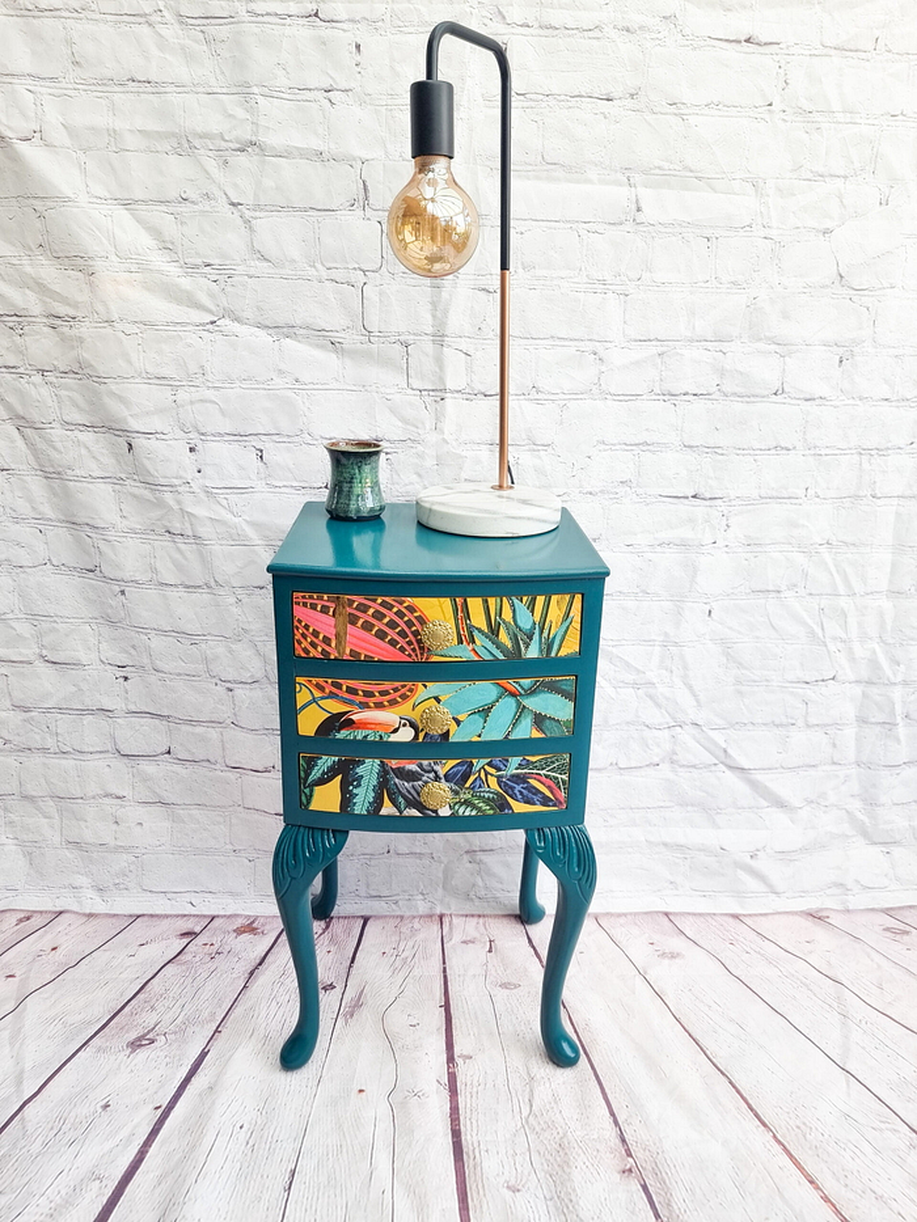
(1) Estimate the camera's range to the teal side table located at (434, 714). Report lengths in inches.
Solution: 49.3 inches
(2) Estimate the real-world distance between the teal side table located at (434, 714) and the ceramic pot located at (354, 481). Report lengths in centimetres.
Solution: 31.1 centimetres
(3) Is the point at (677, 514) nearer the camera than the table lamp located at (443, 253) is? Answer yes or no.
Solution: No
